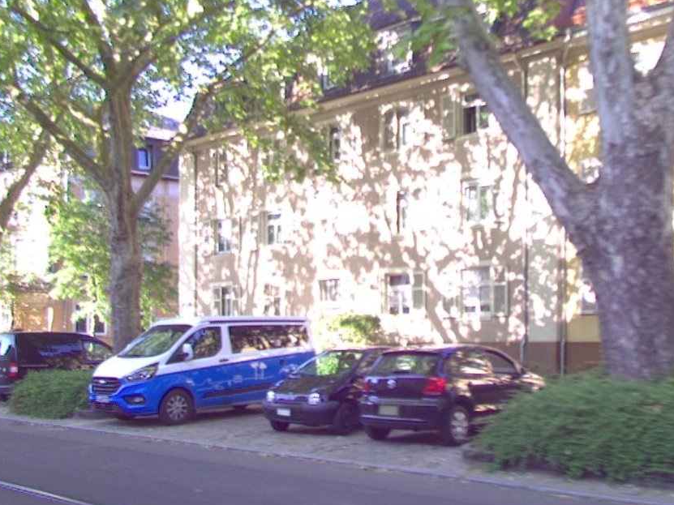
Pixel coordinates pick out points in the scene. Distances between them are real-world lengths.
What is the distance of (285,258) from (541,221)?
11.6m

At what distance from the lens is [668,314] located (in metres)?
9.78

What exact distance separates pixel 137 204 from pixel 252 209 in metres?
15.1

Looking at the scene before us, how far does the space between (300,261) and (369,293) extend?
13.1 ft

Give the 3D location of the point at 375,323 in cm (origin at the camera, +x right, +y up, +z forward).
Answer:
(126, -223, 2588)

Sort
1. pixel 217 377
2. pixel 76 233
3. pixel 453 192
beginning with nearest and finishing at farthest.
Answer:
1. pixel 217 377
2. pixel 453 192
3. pixel 76 233

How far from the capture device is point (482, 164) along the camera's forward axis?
86.3 ft

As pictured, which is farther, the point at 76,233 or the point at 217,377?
the point at 76,233

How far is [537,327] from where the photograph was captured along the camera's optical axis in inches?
956

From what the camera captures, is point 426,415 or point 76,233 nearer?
point 426,415

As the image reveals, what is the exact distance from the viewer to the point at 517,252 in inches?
987

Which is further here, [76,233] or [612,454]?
[76,233]

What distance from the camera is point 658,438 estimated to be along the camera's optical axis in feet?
27.3

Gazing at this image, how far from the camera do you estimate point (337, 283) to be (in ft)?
101

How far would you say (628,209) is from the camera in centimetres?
1001

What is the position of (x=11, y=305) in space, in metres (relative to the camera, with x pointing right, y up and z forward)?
(-18.99, -3.04, 48.37)

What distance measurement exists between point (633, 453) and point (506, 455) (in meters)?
1.53

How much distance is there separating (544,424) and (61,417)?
11233 millimetres

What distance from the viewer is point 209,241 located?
36168mm

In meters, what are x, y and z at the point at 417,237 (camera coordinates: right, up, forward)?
(2.79, 0.49, 27.97)

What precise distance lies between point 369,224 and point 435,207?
3.02 meters

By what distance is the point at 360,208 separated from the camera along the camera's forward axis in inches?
1178

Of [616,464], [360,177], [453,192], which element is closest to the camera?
[616,464]
